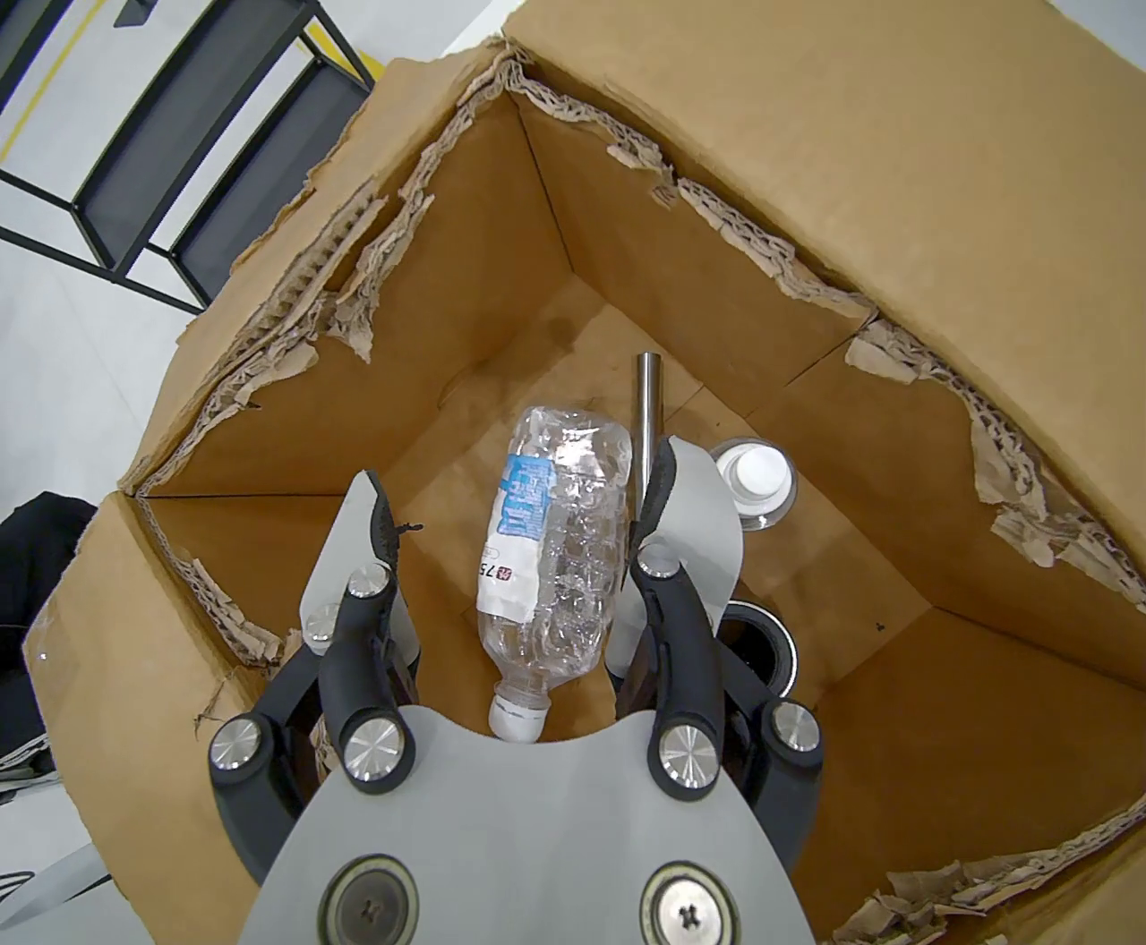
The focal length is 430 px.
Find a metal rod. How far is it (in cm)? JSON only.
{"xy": [650, 408], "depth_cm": 25.9}
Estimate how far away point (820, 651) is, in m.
0.237
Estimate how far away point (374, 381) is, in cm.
22.0
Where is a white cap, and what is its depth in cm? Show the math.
Position in the image: (515, 723)
Endpoints: (489, 714), (542, 728)
Span in pixels = sqrt((542 - 489)^2 + (728 - 714)^2) = 55 px
True span ≈ 3.0 cm
Distance = focal length * true span / span in pixels = 430 * 3.0 / 55 = 23.5 cm
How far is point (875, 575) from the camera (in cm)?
23.2
